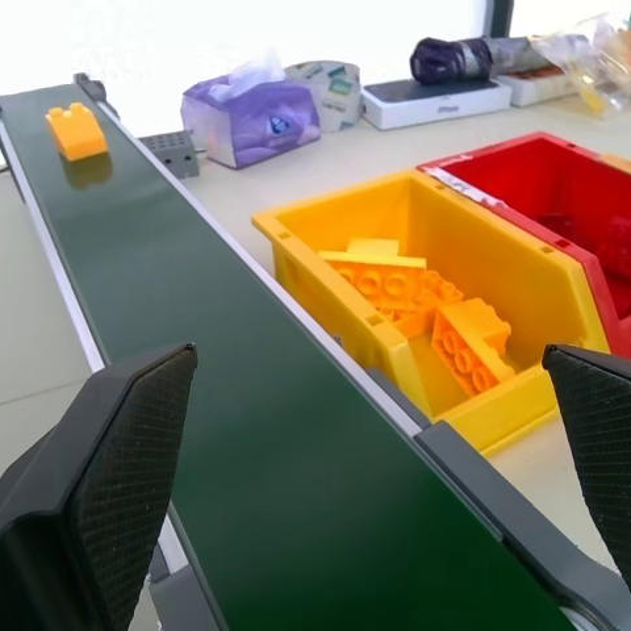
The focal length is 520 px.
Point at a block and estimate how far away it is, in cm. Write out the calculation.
Location: (76, 130)
Edges: (54, 138), (98, 124)
Span in pixels = sqrt((98 - 54)**2 + (138 - 124)**2) = 46 px
Real span ~ 3.5 cm
Depth = focal length * real span / span in pixels = 520 * 3.5 / 46 = 39.6 cm
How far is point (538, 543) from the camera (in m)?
0.143
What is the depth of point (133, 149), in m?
0.415
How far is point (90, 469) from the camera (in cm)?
6.1
